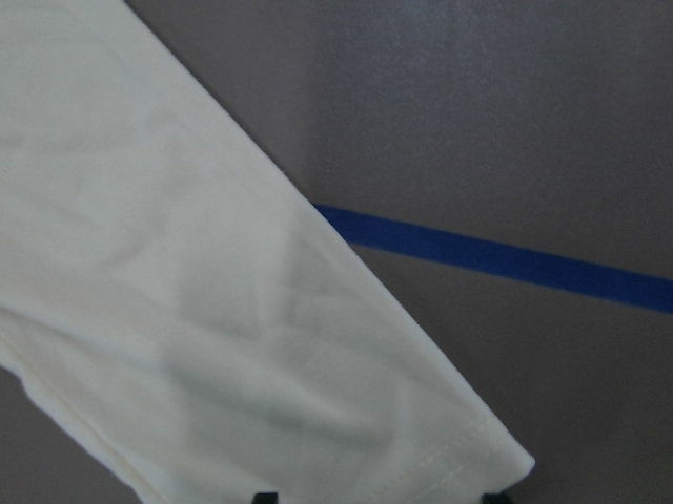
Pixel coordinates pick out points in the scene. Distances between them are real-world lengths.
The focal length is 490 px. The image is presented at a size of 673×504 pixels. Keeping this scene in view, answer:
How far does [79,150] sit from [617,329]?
18.1cm

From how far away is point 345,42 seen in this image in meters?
0.155

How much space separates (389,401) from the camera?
6.03 inches

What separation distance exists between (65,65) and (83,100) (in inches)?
0.53

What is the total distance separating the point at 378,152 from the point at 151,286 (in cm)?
8.5

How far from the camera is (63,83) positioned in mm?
161

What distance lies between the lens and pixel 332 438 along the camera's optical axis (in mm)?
153

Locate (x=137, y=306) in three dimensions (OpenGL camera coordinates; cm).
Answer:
(-6.5, -1.8, -15.8)

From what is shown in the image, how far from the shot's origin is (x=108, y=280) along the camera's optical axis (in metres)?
0.159

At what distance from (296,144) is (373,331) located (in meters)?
0.065

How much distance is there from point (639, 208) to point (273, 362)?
0.406ft

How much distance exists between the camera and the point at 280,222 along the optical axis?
0.155 metres

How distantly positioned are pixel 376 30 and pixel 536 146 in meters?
0.062

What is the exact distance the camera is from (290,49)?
157 mm

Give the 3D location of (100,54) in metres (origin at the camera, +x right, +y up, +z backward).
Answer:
(-0.078, 0.065, -0.160)

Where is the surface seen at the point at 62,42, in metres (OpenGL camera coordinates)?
(-0.091, 0.069, -0.161)

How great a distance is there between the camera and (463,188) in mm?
153

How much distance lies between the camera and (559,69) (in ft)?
0.498
